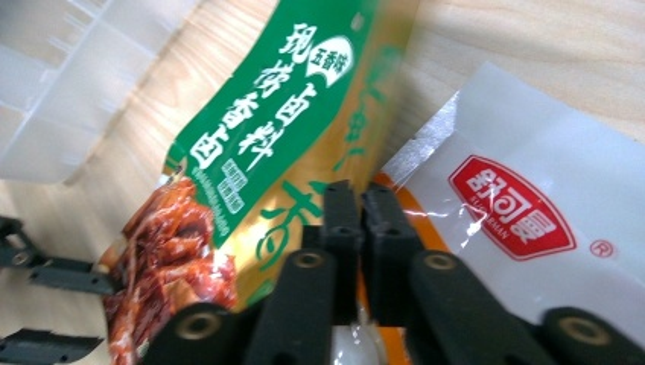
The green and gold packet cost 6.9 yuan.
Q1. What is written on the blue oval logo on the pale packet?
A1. The oval logo on the pale packet is red, not blue, and it has white Chinese characters on it.

Q2. Figure out whether pixel column 105, row 341 or pixel column 495, row 216 is nearer the camera.
A2. Pixel column 495, row 216.

Q3. Please report the distance between the lens and pixel column 85, row 288. (Unit: millimetres)
A3. 186 mm.

Q4. Quick one: depth of the red logo near column 525, row 206 (millimetres)?
A4. 106 mm.

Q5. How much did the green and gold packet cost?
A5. The green and gold packet cost 6.9 yuan.

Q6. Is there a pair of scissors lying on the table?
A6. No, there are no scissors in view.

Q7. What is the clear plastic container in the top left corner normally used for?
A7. It is normally used for holding or storing things.

